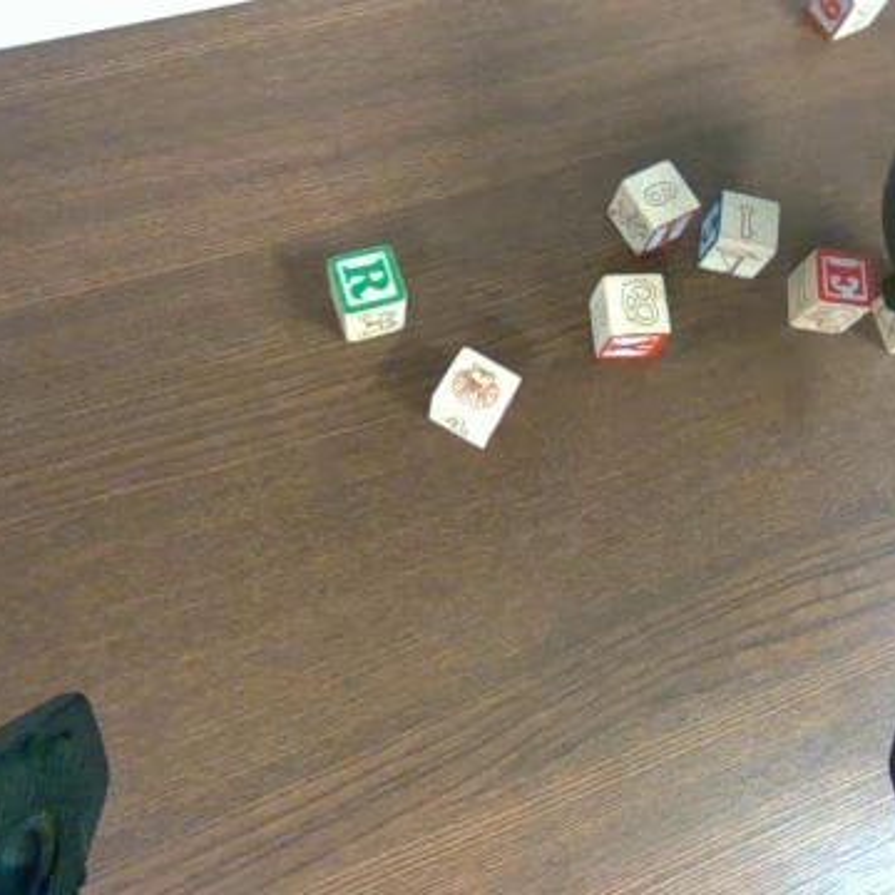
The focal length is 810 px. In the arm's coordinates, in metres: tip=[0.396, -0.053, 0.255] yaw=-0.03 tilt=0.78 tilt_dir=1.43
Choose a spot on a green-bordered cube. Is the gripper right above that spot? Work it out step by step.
Green-bordered cube: pixel (366, 277)
Spot straight below the gripper: (428, 718)
Gap right in the image ~ -0.037 m
Gap up in the image ~ 0.190 m
Image right, in the arm's axes = (cos(yaw), sin(yaw)) = (cos(-0.03), sin(-0.03)) = (1.000, -0.030)
Image up, in the arm's axes = (-sin(yaw), cos(yaw)) = (0.030, 1.000)
Move = gap right * image right + gap up * image up = -0.037 * (1.000, -0.030) + 0.190 * (0.030, 1.000) = (-0.031, 0.191) m
New position = tip + move = (0.396, -0.053) + (-0.031, 0.191) = (0.365, 0.138) m
Distance to move = sqrt((-0.031)**2 + 0.191**2) = 0.193 m
Lined up (within 0.02 m)? 0.193 >= 0.02, so no
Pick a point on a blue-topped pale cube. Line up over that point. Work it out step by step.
Blue-topped pale cube: pixel (742, 220)
Spot straight below the gripper: (428, 718)
Gap right in the image ~ 0.146 m
Gap up in the image ~ 0.239 m
Image right, in the arm's axes = (cos(yaw), sin(yaw)) = (cos(-0.03), sin(-0.03)) = (1.000, -0.030)
Image up, in the arm's axes = (-sin(yaw), cos(yaw)) = (0.030, 1.000)
Move = gap right * image right + gap up * image up = 0.146 * (1.000, -0.030) + 0.239 * (0.030, 1.000) = (0.153, 0.235) m
New position = tip + move = (0.396, -0.053) + (0.153, 0.235) = (0.549, 0.182) m
Distance to move = sqrt(0.153**2 + 0.235**2) = 0.280 m
Already lined up (within 0.02 m)? 0.280 >= 0.02, so no
